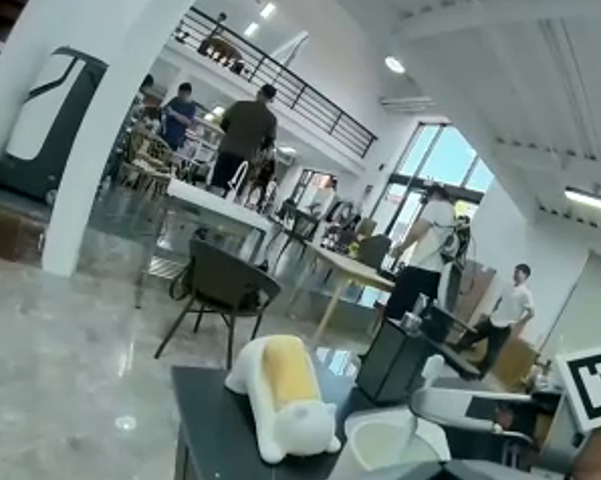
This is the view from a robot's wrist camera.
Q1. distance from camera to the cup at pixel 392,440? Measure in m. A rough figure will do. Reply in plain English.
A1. Seen from the camera, the cup at pixel 392,440 lies at a depth of 0.2 m.

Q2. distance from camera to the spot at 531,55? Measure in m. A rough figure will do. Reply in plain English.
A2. Seen from the camera, the spot at 531,55 lies at a depth of 1.7 m.

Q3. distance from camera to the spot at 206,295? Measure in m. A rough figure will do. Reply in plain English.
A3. Seen from the camera, the spot at 206,295 lies at a depth of 1.6 m.

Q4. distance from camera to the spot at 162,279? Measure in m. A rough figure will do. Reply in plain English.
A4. Seen from the camera, the spot at 162,279 lies at a depth of 2.2 m.

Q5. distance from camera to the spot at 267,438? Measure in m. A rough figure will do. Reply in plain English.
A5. Seen from the camera, the spot at 267,438 lies at a depth of 0.3 m.

